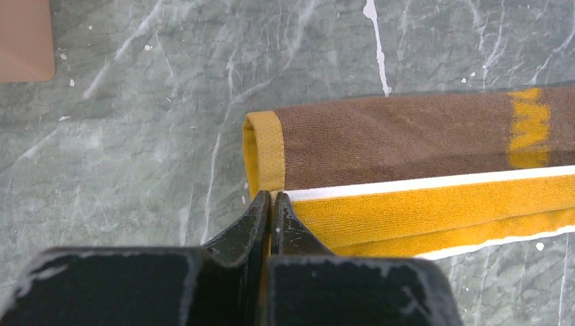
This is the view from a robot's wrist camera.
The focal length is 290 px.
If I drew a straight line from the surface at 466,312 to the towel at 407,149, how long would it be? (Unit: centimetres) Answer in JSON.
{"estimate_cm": 12.8}
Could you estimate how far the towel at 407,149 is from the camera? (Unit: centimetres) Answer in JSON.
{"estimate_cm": 20.2}
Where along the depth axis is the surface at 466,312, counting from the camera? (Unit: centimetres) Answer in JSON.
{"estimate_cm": 21.2}
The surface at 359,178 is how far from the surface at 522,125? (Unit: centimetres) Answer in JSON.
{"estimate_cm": 14.7}
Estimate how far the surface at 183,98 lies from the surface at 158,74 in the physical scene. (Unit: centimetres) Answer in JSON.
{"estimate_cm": 2.1}
